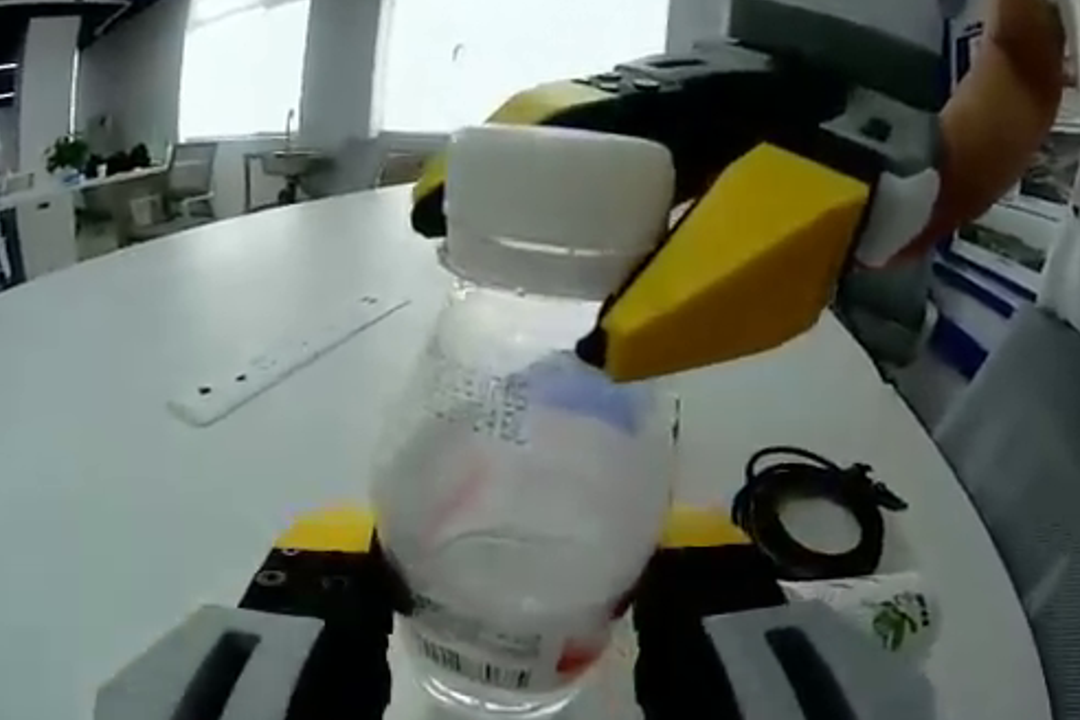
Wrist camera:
Q: Need to know the nearer one: the white cap at column 556, row 209 or the white power strip.
A: The white cap.
Q: I'm about to grab the white cap at column 556, row 209. How wide is it?
A: 0.030 m.
